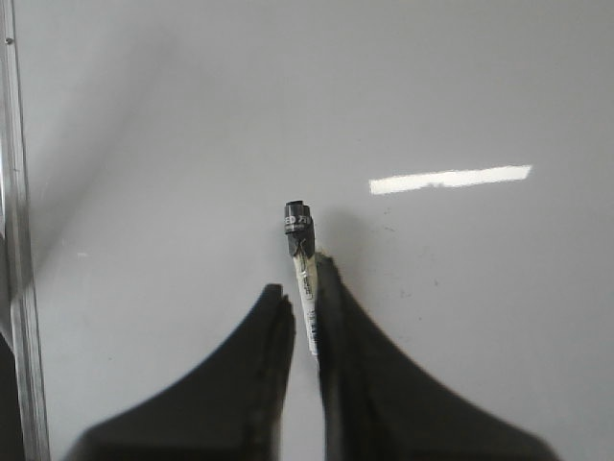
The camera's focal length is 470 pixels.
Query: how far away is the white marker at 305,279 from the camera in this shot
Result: 348 millimetres
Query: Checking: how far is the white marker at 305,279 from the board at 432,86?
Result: 181 millimetres
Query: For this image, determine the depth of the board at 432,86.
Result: 373 millimetres
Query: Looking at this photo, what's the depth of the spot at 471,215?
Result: 368 millimetres
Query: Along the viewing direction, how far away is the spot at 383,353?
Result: 85 millimetres
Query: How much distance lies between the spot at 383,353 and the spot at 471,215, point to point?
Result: 306 millimetres
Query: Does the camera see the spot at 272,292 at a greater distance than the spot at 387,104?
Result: no
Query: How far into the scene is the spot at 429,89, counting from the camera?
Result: 373 millimetres
